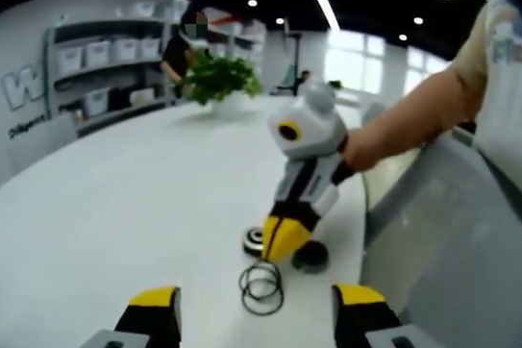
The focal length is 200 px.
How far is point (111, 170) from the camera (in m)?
0.44
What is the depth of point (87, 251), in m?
0.22
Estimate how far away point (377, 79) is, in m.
3.33
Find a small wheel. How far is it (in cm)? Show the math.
Position in the image: (254, 237)
Endpoints: (252, 228), (252, 256)
Apparent size = 256 - 228 = 28 px
Real size ≈ 3.6 cm
Depth = focal length × real size / apparent size = 200 × 3.6 / 28 = 25.7 cm
